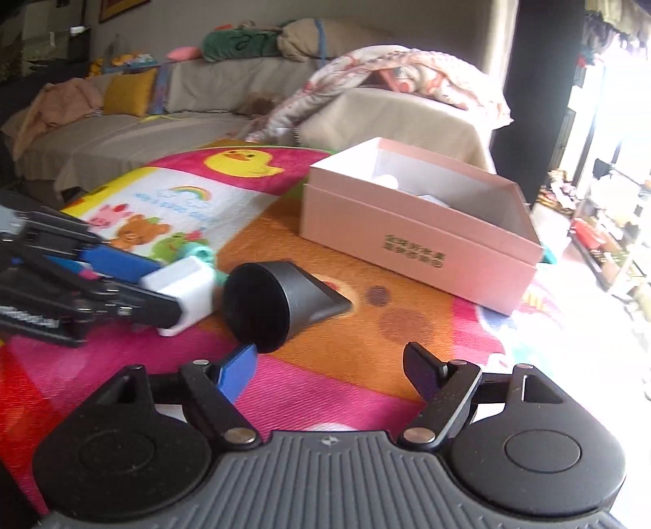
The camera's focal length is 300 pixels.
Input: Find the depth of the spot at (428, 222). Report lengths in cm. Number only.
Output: 21.3
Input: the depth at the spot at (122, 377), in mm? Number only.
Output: 73
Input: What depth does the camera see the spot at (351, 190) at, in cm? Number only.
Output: 22.6
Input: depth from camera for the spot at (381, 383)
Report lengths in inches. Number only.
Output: 6.4
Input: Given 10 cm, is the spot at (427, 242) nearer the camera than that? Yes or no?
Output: No
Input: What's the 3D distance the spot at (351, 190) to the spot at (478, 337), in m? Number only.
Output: 0.146
